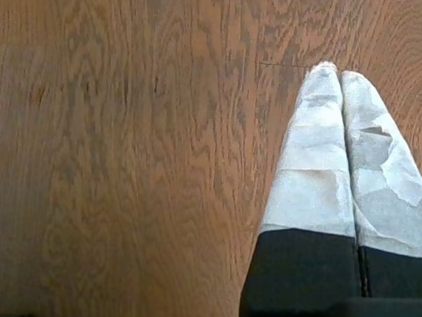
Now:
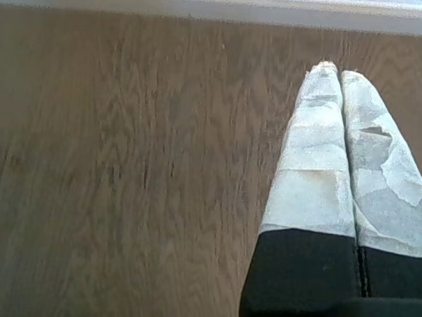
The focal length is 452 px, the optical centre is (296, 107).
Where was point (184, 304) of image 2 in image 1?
[179, 228]
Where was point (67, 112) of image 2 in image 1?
[25, 14]
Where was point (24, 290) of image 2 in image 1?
[6, 214]
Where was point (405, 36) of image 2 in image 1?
out of view
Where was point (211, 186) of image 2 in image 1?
[201, 103]
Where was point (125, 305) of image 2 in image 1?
[116, 229]
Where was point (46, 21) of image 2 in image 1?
out of view
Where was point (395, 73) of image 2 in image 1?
out of view
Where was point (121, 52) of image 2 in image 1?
out of view
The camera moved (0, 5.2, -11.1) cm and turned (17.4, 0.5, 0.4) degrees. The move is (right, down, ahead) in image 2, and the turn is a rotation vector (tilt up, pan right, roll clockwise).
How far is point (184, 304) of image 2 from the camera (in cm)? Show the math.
In image 1: (179, 228)
Lens distortion: small
Corrected for the turn = (179, 228) rotated by (-17.4, -0.5, -0.4) degrees = (159, 395)
Shift in y = 395 - 304 = 91 px
Pixels from centre = 395 - 107 = 288 px
Depth = (focal length * move down - pixels from centre * move ahead) / shift = (452 * 5.2 - 288 * (-11.1)) / 91 = (2350.4 - (-3196.8)) / 91 = 5547.2 / 91 = 61.0 cm
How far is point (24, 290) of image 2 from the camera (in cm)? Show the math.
In image 1: (6, 214)
Lens distortion: small
Corrected for the turn = (6, 214) rotated by (-17.4, -0.5, -0.4) degrees = (-37, 379)
Shift in y = 379 - 290 = 89 px
Pixels from centre = 379 - 107 = 272 px
Depth = (focal length * move down - pixels from centre * move ahead) / shift = (452 * 5.2 - 272 * (-11.1)) / 89 = (2350.4 - (-3019.2)) / 89 = 5369.6 / 89 = 60.3 cm
